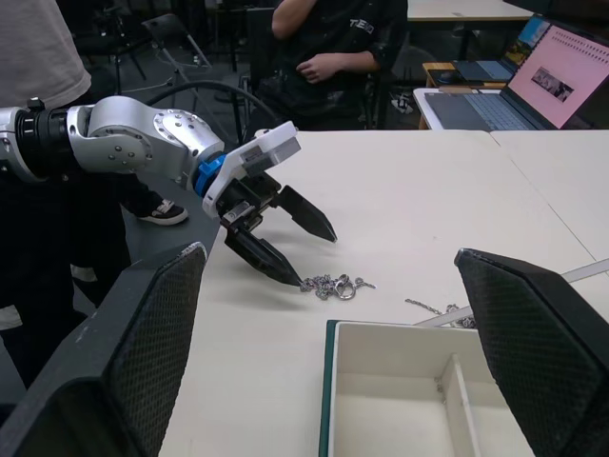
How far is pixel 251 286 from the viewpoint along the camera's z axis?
14.02 inches

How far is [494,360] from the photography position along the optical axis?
0.281 feet

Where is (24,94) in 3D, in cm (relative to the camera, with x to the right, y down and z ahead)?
(-46.5, -22.1, 61.3)

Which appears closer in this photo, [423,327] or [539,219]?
[423,327]

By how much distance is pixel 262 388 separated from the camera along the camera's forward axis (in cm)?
27.2

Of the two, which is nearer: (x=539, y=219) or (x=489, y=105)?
(x=539, y=219)

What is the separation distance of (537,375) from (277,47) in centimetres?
134.9

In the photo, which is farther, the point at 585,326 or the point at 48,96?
the point at 48,96

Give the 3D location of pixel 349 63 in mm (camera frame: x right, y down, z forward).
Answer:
(148, -536, 1214)

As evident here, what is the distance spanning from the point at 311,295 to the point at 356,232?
0.331ft

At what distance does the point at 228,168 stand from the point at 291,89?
3.452 feet

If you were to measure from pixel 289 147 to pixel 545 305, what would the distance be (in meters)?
0.254

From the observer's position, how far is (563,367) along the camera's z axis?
0.064 meters

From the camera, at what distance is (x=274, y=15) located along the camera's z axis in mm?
1167

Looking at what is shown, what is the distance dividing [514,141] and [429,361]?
1.521ft

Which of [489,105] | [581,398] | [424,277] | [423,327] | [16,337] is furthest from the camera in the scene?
[489,105]

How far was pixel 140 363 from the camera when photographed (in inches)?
2.49

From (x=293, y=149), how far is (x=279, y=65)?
1081mm

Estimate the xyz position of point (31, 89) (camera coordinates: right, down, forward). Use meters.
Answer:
(-0.457, -0.231, 0.620)

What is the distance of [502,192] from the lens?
46.7cm

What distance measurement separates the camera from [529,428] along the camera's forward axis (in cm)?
7.4

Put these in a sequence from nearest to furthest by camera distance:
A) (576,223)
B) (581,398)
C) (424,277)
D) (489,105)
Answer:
1. (581,398)
2. (424,277)
3. (576,223)
4. (489,105)

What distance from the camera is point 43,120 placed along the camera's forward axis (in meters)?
0.309
